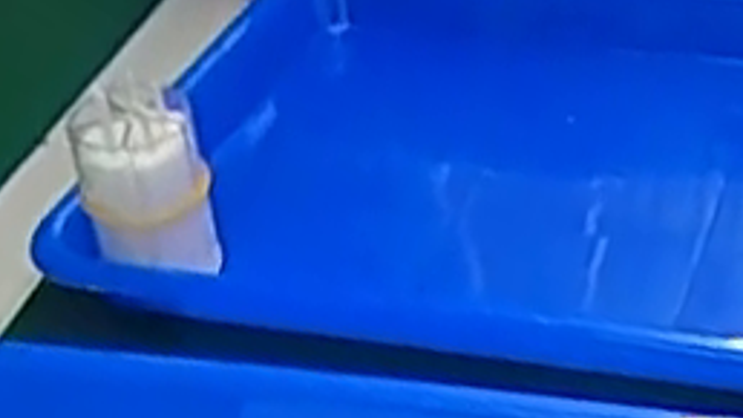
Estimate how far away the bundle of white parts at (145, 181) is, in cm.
52.9
